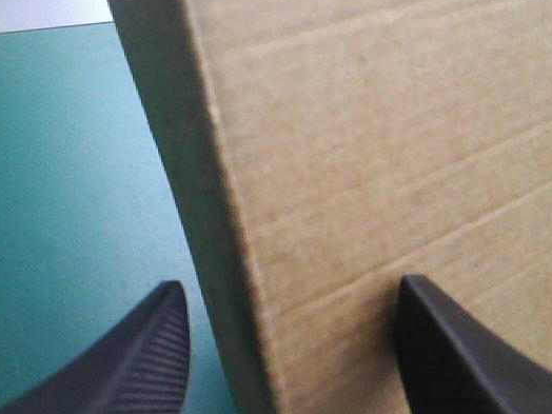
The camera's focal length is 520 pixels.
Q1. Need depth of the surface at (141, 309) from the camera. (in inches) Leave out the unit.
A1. 4.0

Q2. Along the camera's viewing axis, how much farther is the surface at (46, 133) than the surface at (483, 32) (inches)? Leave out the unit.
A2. 14.5

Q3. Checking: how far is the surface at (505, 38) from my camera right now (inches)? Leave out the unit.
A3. 5.0

